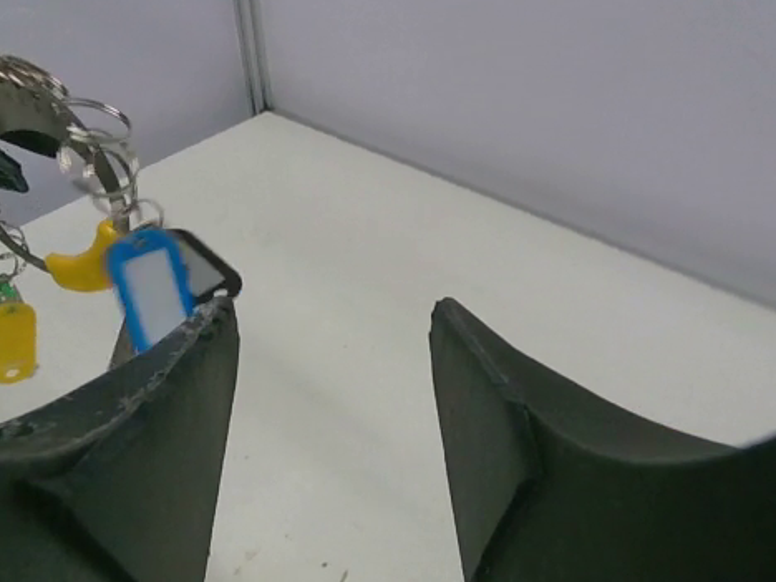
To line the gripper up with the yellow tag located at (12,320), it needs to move 150 mm left.
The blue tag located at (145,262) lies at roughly 200 mm from the camera.
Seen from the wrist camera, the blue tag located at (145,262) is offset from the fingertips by 59 mm left.
